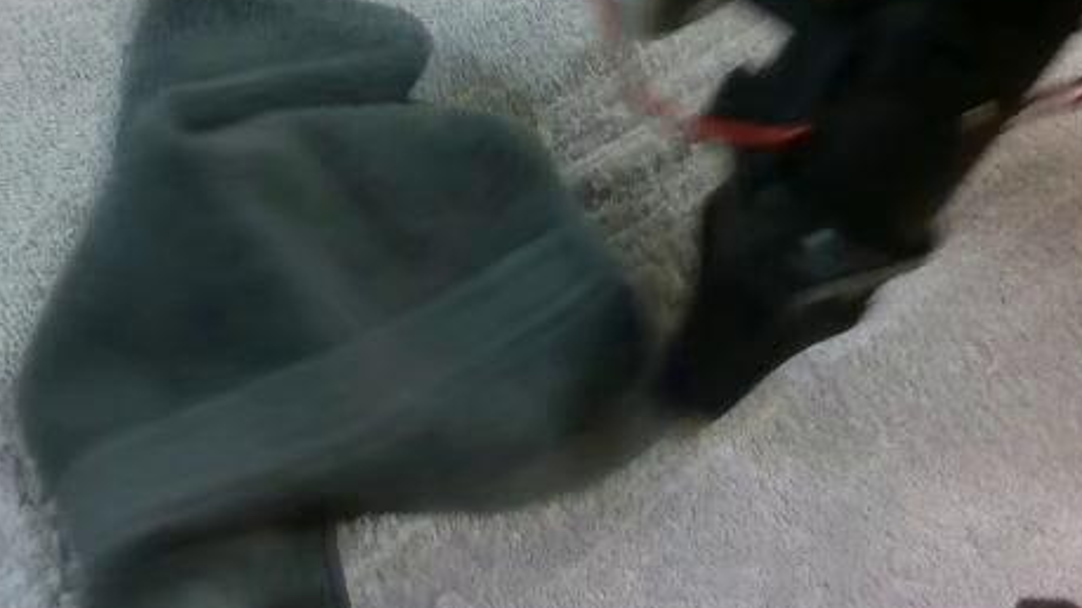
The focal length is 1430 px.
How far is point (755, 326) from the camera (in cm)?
36.5
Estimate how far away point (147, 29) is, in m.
0.46
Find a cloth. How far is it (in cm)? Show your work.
Pixel: (338, 300)
Endpoints: (60, 283), (608, 463)
Size in the image = √((608 − 60)² + (463 − 283)²) = 577 px
Physical size ≈ 16.3 cm
Distance = focal length × physical size / size in the image = 1430 × 16.3 / 577 = 40.4 cm
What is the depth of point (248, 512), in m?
0.37
